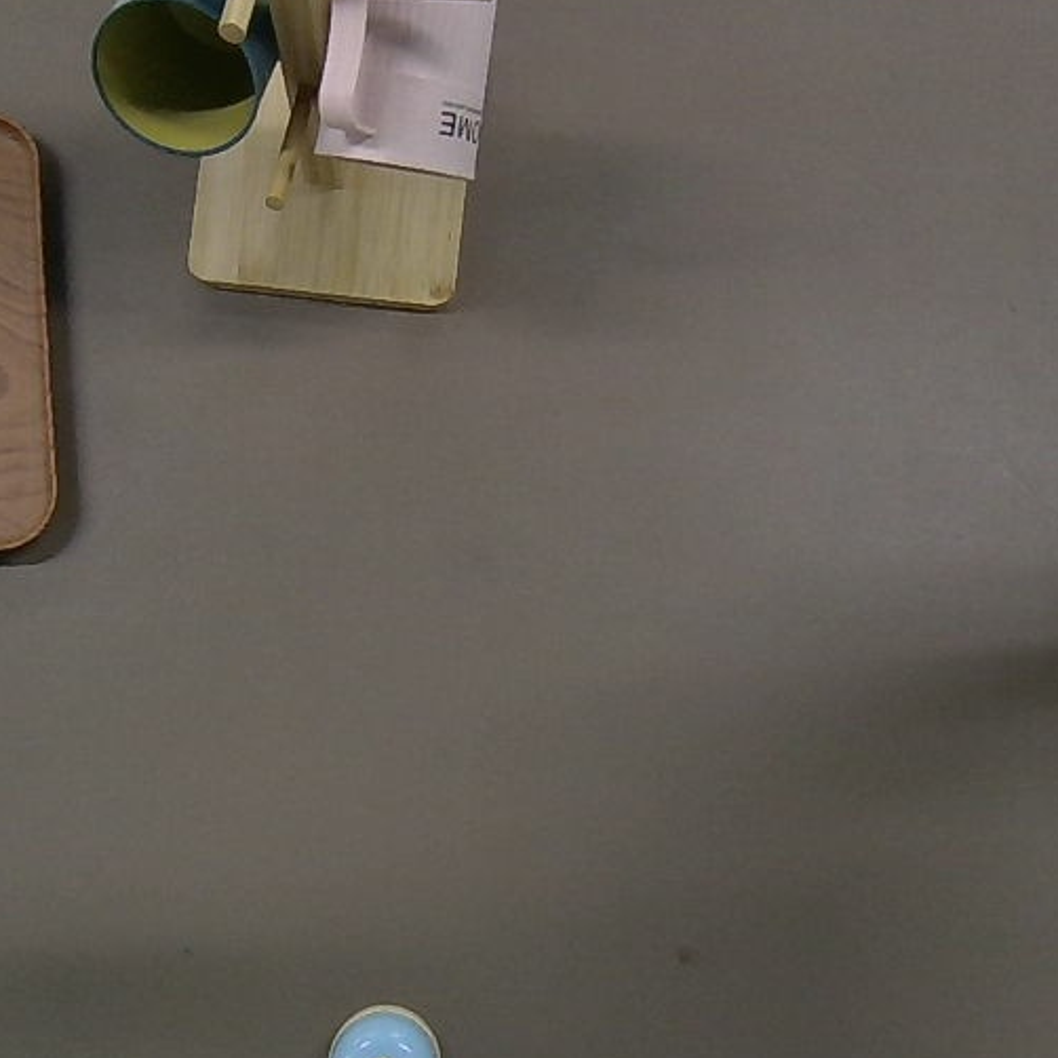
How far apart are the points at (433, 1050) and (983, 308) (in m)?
0.55
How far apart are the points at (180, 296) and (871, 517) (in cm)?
43.6
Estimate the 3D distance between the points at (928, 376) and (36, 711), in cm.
56.9
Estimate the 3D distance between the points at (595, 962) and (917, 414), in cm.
38.0
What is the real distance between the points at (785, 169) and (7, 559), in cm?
52.4
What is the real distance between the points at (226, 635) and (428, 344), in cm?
21.3
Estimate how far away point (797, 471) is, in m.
0.86
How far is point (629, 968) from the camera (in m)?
0.84
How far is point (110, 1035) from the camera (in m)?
0.84
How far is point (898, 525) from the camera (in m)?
0.86
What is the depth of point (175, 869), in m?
0.84
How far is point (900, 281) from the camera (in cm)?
87.5
